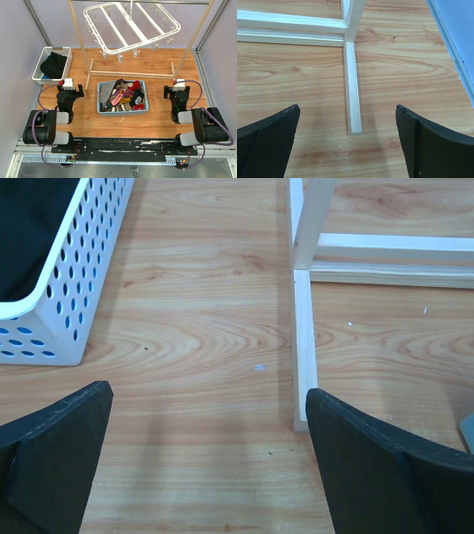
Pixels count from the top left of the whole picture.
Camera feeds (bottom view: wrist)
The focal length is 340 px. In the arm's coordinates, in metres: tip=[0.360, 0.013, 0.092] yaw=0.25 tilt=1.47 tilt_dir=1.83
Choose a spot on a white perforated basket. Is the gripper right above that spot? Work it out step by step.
White perforated basket: at (69, 292)
Spot straight below the gripper: (213, 448)
Offset right in the picture ≈ -0.096 m
Offset up in the picture ≈ 0.085 m
Picture right, in the arm's axes = (cos(yaw), sin(yaw)) = (cos(0.25), sin(0.25)) = (0.969, 0.247)
Picture up, in the arm's axes = (-sin(yaw), cos(yaw)) = (-0.247, 0.969)
Move = offset right × picture right + offset up × picture up = -0.096 × (0.969, 0.247) + 0.085 × (-0.247, 0.969) = (-0.114, 0.059) m
Goal = tip + move = (0.360, 0.013) + (-0.114, 0.059) = (0.246, 0.072) m
Length of the move = √((-0.114)² + 0.059²) = 0.128 m
Lined up (within 0.02 m)? 0.128 ≥ 0.02, so no
